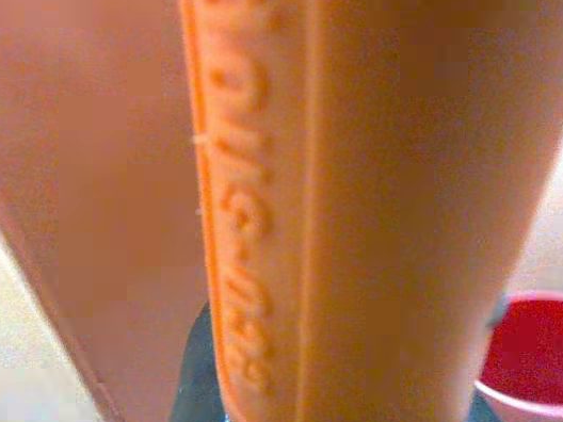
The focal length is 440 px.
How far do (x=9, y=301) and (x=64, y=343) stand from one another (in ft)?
0.473

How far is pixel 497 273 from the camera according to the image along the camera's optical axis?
0.056 meters

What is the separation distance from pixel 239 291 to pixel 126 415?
1.102 m

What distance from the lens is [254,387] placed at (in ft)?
0.218

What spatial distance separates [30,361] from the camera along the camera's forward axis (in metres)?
0.922

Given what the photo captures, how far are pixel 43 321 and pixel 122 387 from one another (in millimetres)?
231

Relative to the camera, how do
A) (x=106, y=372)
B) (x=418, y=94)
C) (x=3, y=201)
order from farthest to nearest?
(x=106, y=372) > (x=3, y=201) > (x=418, y=94)

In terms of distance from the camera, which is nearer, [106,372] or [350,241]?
[350,241]

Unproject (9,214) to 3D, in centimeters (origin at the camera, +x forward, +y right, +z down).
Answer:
(76.5, -50.0, 0.7)

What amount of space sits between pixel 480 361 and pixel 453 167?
3.4 centimetres

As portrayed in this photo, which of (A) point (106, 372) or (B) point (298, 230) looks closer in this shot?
(B) point (298, 230)

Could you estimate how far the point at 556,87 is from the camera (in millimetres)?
48

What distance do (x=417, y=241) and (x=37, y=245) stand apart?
88.6 cm

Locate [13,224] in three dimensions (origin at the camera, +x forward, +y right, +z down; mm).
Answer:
(775, -498, 25)

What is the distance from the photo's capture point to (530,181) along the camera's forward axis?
52 mm

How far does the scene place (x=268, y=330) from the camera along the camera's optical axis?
62 millimetres

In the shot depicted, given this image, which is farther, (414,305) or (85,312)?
(85,312)

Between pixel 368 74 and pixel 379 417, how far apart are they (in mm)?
48

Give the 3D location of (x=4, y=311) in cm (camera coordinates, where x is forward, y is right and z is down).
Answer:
(86.2, -57.5, 20.9)

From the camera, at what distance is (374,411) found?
0.061 m

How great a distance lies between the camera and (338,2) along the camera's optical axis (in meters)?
0.042

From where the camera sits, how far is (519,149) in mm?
49

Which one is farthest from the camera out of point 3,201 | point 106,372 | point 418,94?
point 106,372
